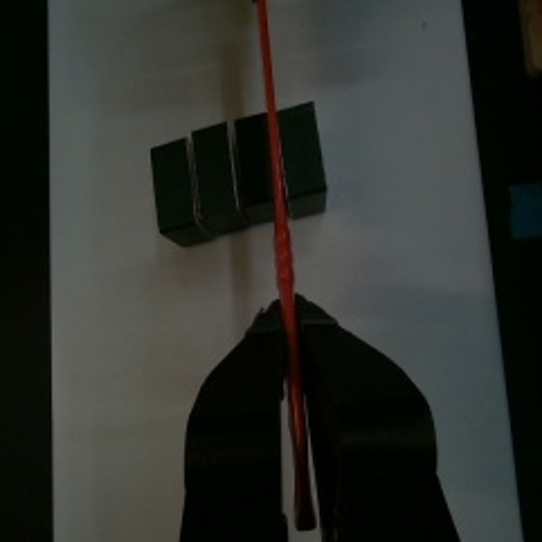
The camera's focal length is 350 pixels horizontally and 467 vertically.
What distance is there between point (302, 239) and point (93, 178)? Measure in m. 0.146
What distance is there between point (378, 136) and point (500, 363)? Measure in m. 0.120
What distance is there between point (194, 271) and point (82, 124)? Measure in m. 0.115
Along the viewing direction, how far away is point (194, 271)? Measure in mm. 223
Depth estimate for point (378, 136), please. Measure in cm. 21.5
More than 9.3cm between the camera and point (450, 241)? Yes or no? Yes
